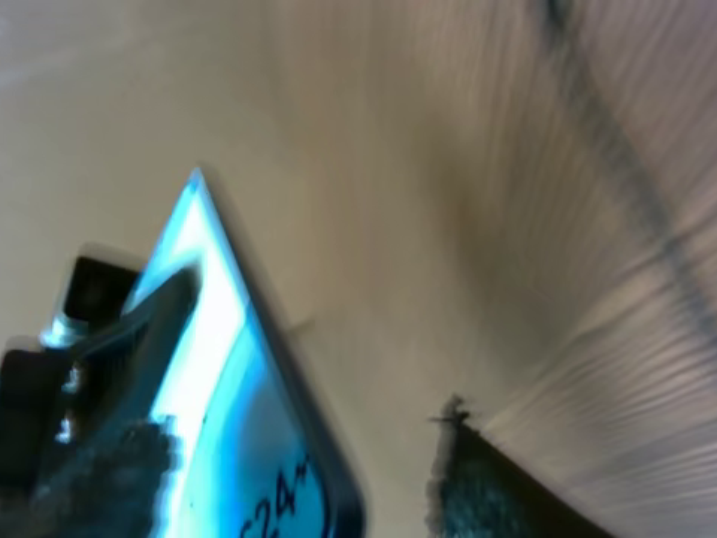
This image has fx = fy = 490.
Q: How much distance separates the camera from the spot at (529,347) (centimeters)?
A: 34.9
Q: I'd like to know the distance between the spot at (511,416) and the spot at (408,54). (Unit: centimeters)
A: 29.7
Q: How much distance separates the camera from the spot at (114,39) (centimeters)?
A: 38.6
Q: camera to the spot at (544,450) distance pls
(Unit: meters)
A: 0.401
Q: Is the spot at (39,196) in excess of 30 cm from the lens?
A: Yep
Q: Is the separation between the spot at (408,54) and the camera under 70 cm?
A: Yep
